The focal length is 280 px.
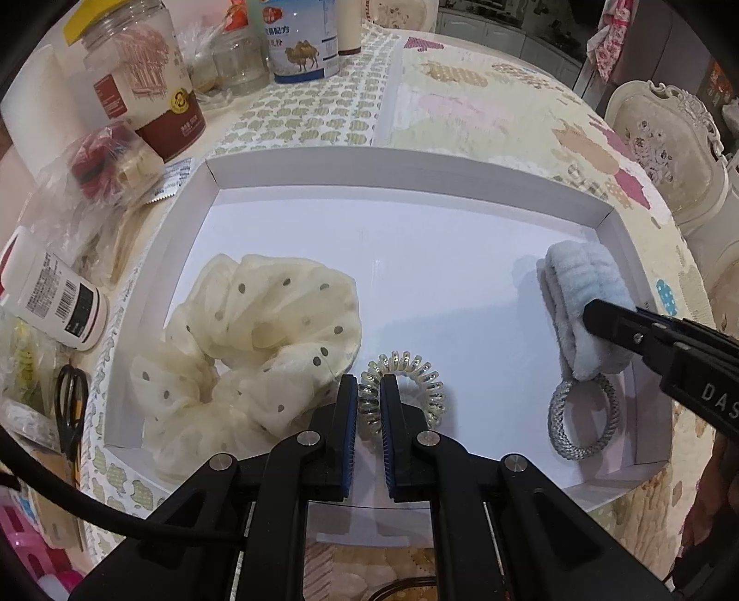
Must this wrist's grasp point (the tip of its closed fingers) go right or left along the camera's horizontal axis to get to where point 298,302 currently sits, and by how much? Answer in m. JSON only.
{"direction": "left", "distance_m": 0.032}

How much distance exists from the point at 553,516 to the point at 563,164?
1.064ft

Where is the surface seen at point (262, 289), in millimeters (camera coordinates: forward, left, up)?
(119, 47, 10)

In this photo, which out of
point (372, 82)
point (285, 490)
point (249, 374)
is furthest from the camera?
point (372, 82)

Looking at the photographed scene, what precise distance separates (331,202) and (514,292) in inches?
5.25

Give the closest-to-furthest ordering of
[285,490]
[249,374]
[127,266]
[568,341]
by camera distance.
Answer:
1. [285,490]
2. [249,374]
3. [568,341]
4. [127,266]

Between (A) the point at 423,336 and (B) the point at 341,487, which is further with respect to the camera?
(A) the point at 423,336

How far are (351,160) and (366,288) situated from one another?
0.092 meters

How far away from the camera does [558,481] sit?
113mm

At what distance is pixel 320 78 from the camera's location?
0.946 feet

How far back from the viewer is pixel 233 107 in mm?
269

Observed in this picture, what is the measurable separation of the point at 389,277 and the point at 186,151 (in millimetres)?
278

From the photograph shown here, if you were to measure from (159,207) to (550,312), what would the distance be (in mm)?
327

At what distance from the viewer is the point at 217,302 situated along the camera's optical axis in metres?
0.115

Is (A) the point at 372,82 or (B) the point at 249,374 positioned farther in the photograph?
(A) the point at 372,82

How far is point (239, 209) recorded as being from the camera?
184 millimetres

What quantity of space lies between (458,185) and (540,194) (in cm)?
6.7

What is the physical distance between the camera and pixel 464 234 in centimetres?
17.5

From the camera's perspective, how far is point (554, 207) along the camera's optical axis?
18.0 cm

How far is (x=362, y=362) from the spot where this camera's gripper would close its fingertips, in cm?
1.4

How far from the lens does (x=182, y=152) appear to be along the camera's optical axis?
9.20 inches

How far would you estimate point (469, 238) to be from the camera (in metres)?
0.174

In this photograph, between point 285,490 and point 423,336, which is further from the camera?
point 423,336

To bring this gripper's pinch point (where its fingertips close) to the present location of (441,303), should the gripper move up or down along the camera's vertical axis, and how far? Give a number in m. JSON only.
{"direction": "up", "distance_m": 0.039}

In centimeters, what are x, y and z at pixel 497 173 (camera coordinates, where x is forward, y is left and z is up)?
(16.8, -9.0, 9.6)

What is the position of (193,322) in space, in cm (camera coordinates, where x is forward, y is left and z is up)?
(11.6, 8.3, -0.6)

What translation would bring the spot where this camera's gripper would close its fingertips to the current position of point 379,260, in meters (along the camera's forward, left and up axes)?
(0.035, -0.006, 0.065)
